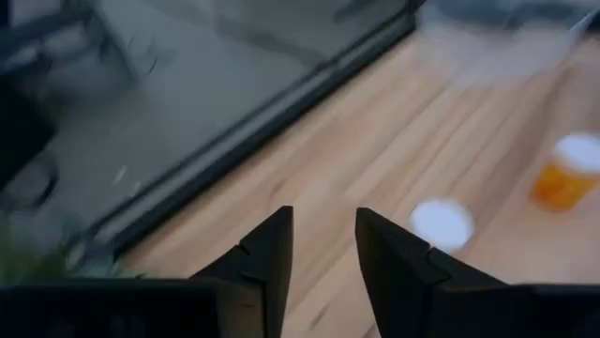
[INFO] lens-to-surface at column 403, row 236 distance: 81 millimeters.
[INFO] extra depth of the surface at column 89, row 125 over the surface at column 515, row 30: 1503 millimeters.
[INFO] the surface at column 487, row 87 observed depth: 453 millimeters.
